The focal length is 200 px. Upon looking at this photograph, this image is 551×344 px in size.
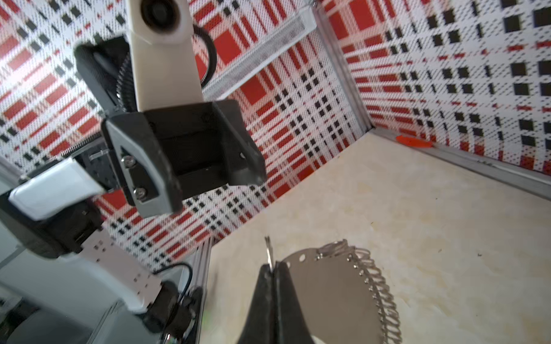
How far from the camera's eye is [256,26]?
0.61 meters

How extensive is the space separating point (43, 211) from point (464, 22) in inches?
28.31

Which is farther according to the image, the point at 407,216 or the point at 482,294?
the point at 407,216

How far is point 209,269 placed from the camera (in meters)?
0.69

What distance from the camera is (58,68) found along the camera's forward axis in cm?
56.1

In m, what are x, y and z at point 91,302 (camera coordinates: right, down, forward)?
(-0.786, 0.518, 0.885)

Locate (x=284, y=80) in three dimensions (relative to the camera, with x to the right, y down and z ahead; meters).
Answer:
(0.030, -0.293, 0.686)

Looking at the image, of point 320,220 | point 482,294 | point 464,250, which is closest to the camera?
point 482,294

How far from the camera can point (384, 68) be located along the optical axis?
1.795ft

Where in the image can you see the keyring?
[325, 286]

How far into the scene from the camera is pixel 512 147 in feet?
1.29

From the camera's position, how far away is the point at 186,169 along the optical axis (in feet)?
0.55

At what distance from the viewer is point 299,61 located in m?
0.67

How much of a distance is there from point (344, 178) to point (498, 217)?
0.33 m

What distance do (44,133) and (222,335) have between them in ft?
2.48

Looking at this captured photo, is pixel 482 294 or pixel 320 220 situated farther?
pixel 320 220

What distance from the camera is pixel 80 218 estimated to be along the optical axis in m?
0.35

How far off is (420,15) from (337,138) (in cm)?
45.0
